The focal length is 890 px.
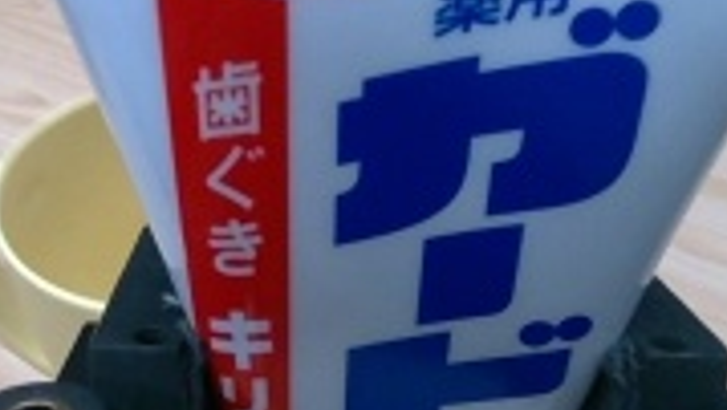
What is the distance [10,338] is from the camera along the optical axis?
24.4 cm

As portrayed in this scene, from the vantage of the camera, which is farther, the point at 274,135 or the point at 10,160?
the point at 10,160

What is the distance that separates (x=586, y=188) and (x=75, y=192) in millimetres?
193

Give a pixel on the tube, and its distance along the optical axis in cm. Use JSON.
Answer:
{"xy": [436, 144], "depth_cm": 5.7}

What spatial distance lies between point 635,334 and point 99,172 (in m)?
0.185

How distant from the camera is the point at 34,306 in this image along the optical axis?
18.5 centimetres

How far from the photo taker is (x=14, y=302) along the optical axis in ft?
0.782

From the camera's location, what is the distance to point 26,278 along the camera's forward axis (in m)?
0.179

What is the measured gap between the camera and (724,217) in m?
0.344

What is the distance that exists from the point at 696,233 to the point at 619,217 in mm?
293

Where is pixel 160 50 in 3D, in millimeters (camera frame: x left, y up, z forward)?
(12, 9, 52)

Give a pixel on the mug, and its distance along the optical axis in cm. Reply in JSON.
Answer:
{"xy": [50, 221], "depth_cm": 22.3}

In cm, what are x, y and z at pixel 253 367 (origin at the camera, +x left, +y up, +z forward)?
(0.9, -1.3, 7.1)

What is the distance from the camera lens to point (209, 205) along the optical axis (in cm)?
6.0

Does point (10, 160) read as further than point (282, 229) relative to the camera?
Yes

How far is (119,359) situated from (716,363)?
0.162 ft

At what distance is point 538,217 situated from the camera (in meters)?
0.062

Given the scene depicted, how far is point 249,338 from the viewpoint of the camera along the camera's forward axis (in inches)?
2.72
